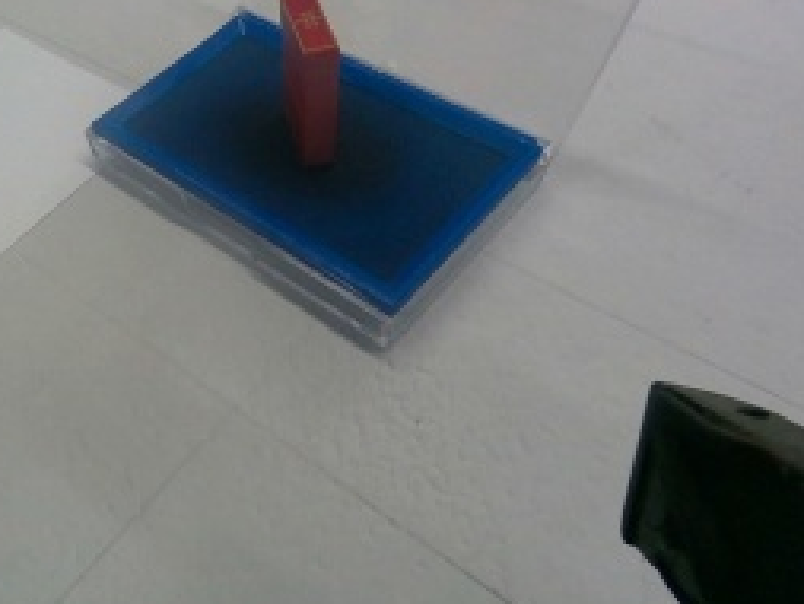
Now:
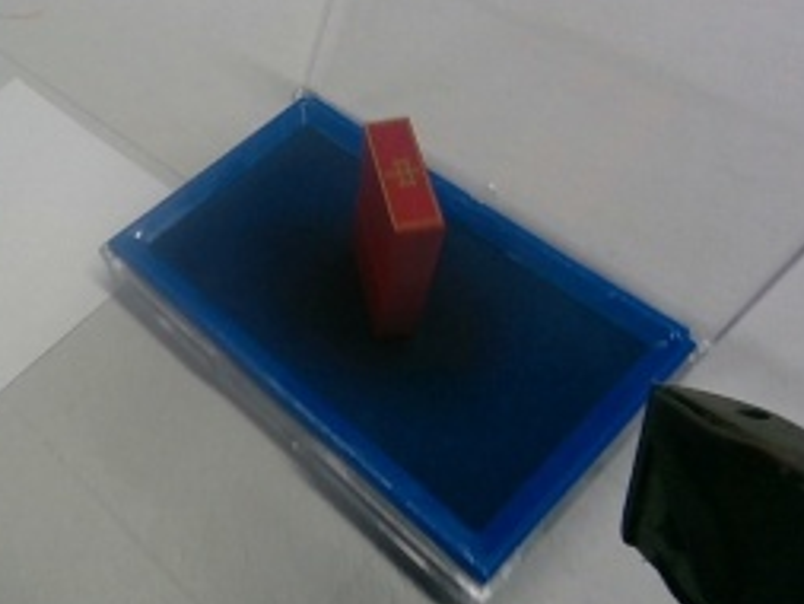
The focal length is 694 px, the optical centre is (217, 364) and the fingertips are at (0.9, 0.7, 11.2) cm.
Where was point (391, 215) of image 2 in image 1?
[300, 46]
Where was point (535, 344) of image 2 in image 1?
[424, 161]
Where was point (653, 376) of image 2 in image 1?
[512, 173]
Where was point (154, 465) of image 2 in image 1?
[139, 282]
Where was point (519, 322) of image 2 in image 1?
[411, 148]
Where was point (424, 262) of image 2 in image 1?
[329, 82]
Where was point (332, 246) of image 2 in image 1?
[267, 110]
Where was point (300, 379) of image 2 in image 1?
[249, 200]
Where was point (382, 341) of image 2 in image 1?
[310, 170]
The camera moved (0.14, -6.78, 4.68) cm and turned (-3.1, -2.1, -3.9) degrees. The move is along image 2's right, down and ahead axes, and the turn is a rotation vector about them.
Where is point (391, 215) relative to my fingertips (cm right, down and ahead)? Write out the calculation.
In image 1: (300, 46)
Lens distortion: small
Without the rotation = (300, 46) rotated by (3.1, 2.1, 3.9) degrees = (352, 5)
Disparity in y = 5 − 215 = -210 px
Pixels from centre = 5 − 364 = -359 px
Depth = (focal length × move down − pixels from centre × move ahead) ÷ disparity = (694 × (-6.78) − (-359) × 4.68) ÷ (-210) = (-4705.32 − (-1680.12)) ÷ (-210) = -3025.2 ÷ (-210) = 14.4 cm
Right of the camera = (x − centre x) × depth ÷ focal length = (391 − 217) × 14.4 ÷ 694 = 3.6 cm
Down from the camera = (y − centre y) × depth ÷ focal length = (215 − 364) × 14.4 ÷ 694 = -3.1 cm
From the fingertips = (right, down, depth) − fingertips = (3.6, -3.1, 14.4) − (0.9, 0.7, 11.2) = (2.7, -3.8, 3.2) cm
Between the fingers? no
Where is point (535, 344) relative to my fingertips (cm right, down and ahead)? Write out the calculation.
In image 1: (424, 161)
Lens distortion: small
Without the rotation = (424, 161) rotated by (3.1, 2.1, 3.9) degrees = (471, 133)
Disparity in y = 133 − 344 = -211 px
Pixels from centre = 133 − 364 = -231 px
Depth = (focal length × move down − pixels from centre × move ahead) ÷ disparity = (694 × (-6.78) − (-231) × 4.68) ÷ (-211) = (-4705.32 − (-1081.08)) ÷ (-211) = -3624.24 ÷ (-211) = 17.2 cm
Right of the camera = (x − centre x) × depth ÷ focal length = (535 − 217) × 17.2 ÷ 694 = 7.9 cm
Down from the camera = (y − centre y) × depth ÷ focal length = (344 − 364) × 17.2 ÷ 694 = -0.5 cm
From the fingertips = (right, down, depth) − fingertips = (7.9, -0.5, 17.2) − (0.9, 0.7, 11.2) = (7.0, -1.2, 6.0) cm
Between the fingers? no
